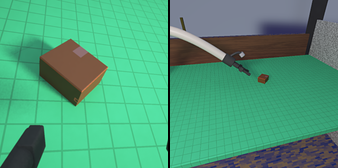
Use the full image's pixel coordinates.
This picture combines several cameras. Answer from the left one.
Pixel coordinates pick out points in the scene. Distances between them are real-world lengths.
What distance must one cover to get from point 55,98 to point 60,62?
4.6cm

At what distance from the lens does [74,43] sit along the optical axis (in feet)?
0.691

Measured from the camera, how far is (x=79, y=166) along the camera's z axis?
0.535 ft

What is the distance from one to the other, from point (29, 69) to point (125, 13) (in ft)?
0.878

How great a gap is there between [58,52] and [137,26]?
0.228 m

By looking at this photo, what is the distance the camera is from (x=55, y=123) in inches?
7.20

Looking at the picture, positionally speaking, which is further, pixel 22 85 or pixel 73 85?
pixel 22 85

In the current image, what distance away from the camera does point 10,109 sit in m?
0.180

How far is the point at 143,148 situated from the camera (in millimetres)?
190

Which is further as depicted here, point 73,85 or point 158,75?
point 158,75

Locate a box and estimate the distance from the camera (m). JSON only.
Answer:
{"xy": [71, 70], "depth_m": 0.183}

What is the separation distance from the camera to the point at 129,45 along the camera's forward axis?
0.300 metres

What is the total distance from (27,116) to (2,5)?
212 millimetres

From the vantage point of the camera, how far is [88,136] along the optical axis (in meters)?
0.182

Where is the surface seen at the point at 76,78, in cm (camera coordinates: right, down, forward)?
(-0.8, -0.7, 17.9)

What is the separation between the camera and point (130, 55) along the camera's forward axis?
0.283m

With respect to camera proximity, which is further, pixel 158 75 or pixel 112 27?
pixel 112 27

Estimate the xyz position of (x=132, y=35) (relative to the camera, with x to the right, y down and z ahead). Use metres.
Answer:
(0.098, -0.100, 0.322)
